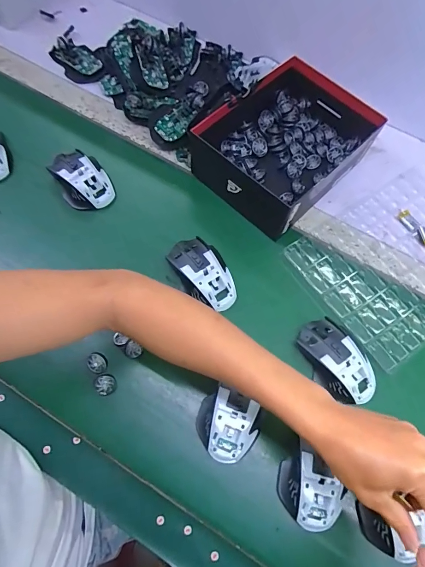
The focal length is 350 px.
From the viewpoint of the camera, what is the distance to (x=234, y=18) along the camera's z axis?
979 millimetres

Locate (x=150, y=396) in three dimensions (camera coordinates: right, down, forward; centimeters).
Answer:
(-7.8, 14.3, 44.3)

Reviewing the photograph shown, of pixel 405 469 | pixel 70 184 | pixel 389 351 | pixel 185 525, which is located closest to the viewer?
pixel 405 469

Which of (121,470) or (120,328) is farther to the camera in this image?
(121,470)

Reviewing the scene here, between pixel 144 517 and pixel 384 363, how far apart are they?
1.140 ft

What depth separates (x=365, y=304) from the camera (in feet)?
1.632

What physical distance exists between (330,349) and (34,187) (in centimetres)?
49.7

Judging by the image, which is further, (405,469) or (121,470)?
(121,470)

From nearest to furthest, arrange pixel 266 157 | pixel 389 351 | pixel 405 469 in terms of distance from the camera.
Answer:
pixel 405 469
pixel 389 351
pixel 266 157

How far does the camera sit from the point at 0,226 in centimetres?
52.4

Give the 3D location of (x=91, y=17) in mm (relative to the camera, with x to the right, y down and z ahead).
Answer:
(-246, -538, 711)

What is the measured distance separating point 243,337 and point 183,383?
14.8cm

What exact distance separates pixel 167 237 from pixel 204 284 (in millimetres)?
122

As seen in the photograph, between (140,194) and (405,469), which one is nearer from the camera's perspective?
(405,469)

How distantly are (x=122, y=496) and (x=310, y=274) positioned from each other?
37.2cm

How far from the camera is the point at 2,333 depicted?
28.4cm

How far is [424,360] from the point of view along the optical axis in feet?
1.713

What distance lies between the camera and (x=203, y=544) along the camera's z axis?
386 mm

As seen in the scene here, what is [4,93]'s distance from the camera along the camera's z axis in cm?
63.3

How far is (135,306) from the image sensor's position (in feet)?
1.089

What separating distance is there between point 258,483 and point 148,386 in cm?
17.5

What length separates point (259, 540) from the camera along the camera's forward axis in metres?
0.396

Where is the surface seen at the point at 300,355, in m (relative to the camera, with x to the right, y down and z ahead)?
(0.117, 0.095, 0.464)
